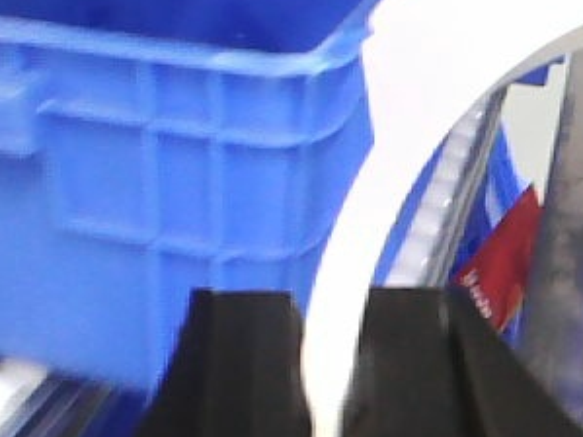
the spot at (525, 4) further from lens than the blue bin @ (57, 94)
No
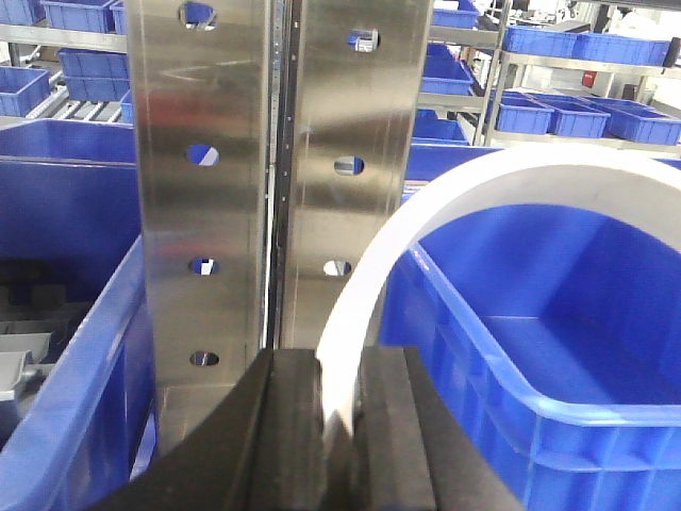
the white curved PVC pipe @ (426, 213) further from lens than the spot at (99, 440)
No
